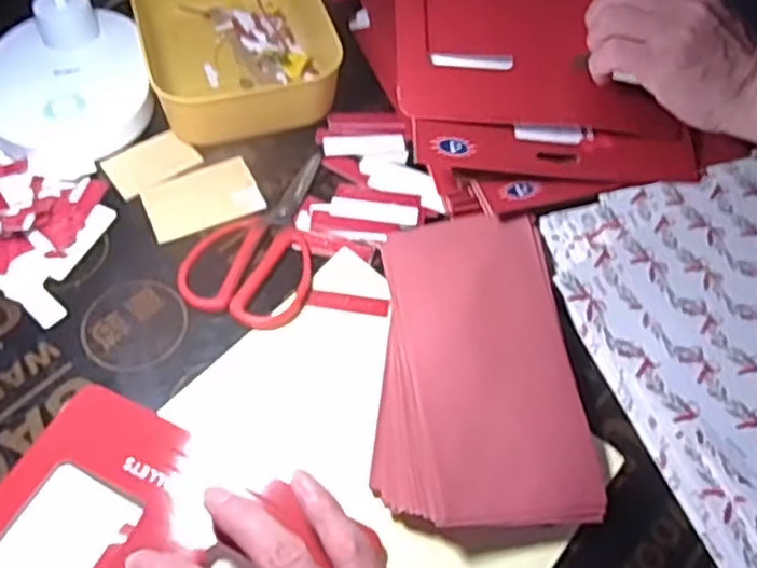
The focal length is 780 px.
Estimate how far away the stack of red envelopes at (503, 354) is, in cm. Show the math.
Edge pixels: (487, 214), (487, 532)
Real span ≈ 18.3 cm
Span in pixels = 532 − 214 = 318 px
Depth = focal length × real span ÷ span in pixels = 780 × 18.3 ÷ 318 = 44.9 cm
